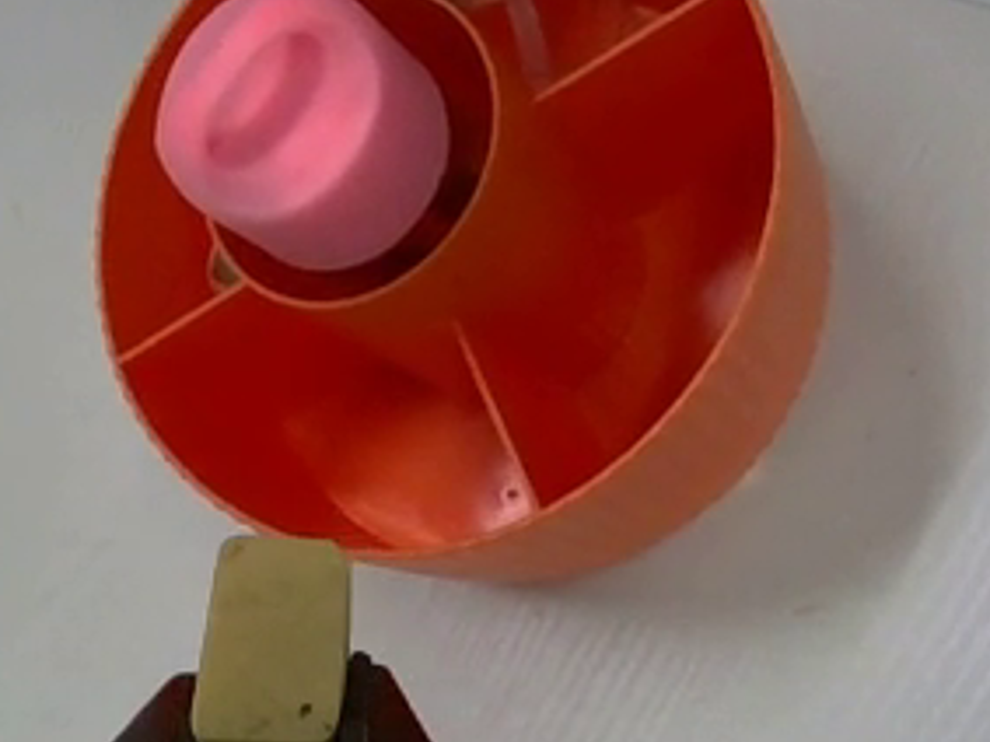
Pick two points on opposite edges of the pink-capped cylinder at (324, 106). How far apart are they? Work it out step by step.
Physical size: about 4.0 cm
Edges: (213, 218), (391, 40)
Apparent size = sqrt((391 - 213)^2 + (218 - 40)^2) = 252 px
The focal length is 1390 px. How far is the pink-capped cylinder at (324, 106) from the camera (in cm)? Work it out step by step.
Depth = focal length * physical size / apparent size = 1390 * 4.0 / 252 = 22.1 cm
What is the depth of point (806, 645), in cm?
31.8
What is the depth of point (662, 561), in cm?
33.6
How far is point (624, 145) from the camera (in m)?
0.287
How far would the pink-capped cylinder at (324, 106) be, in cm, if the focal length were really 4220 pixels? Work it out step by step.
Depth = focal length * physical size / apparent size = 4220 * 4.0 / 252 = 67.0 cm
